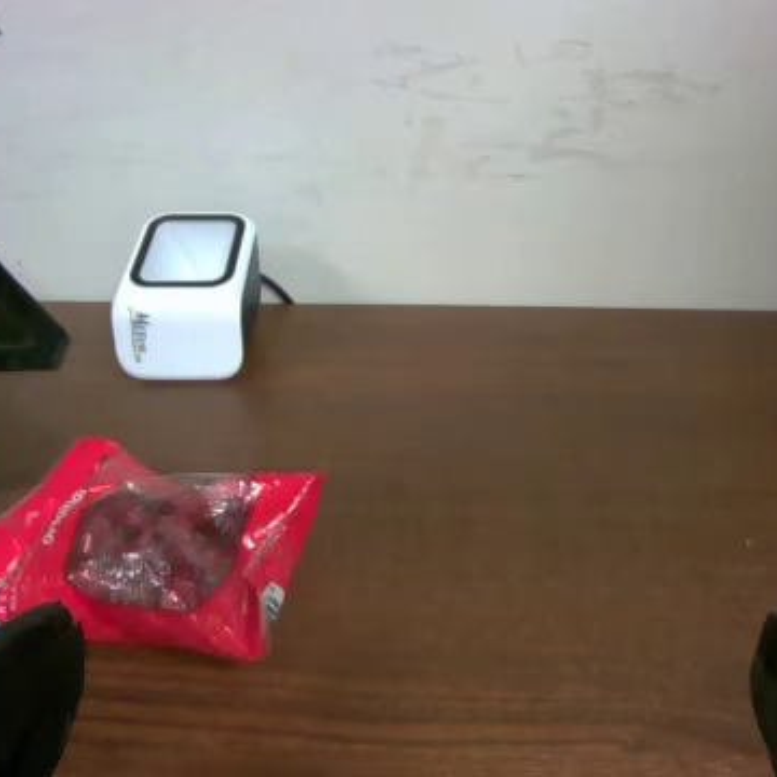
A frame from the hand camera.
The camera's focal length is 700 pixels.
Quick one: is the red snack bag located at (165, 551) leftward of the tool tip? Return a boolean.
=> true
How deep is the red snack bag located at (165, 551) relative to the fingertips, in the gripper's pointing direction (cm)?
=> Measured along the approach axis, the fingertips are short of the red snack bag located at (165, 551) by 16.3 cm.
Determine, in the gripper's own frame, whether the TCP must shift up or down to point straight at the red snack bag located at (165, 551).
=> In the end effector's frame, pointing straight at the red snack bag located at (165, 551) requires the gripper to move down.
